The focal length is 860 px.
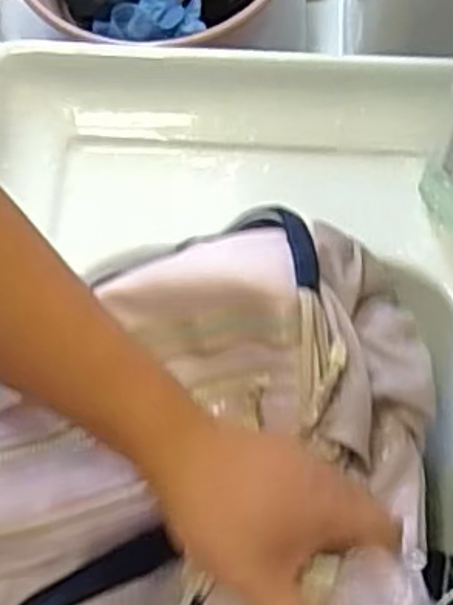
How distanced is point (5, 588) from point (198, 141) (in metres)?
0.346

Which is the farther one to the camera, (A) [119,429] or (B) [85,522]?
(B) [85,522]

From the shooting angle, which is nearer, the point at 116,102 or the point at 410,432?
the point at 410,432

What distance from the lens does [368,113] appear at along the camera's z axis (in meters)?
0.638

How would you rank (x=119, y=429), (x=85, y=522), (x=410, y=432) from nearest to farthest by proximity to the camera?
(x=119, y=429)
(x=85, y=522)
(x=410, y=432)

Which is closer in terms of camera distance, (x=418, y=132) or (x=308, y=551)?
(x=308, y=551)

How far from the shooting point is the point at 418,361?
55.0 centimetres

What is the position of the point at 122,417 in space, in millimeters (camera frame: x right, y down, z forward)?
(-49, 54, 407)

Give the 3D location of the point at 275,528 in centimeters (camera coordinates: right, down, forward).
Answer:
(2.5, 11.2, 42.3)

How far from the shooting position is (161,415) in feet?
1.334

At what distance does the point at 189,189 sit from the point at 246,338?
0.167m

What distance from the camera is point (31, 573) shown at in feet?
1.592

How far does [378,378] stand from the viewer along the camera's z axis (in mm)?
535

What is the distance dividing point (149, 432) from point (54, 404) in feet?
0.152

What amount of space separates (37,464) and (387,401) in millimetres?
216

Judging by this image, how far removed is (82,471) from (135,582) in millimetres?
76

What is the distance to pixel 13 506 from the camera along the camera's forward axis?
1.564 ft

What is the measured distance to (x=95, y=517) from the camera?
496 millimetres

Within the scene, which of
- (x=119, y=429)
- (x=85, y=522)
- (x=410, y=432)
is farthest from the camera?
(x=410, y=432)

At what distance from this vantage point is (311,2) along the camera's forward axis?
125.6 centimetres

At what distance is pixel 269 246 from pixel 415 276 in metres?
0.133

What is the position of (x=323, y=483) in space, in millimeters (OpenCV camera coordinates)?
(51, 95, 449)

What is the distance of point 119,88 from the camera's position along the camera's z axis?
25.64 inches
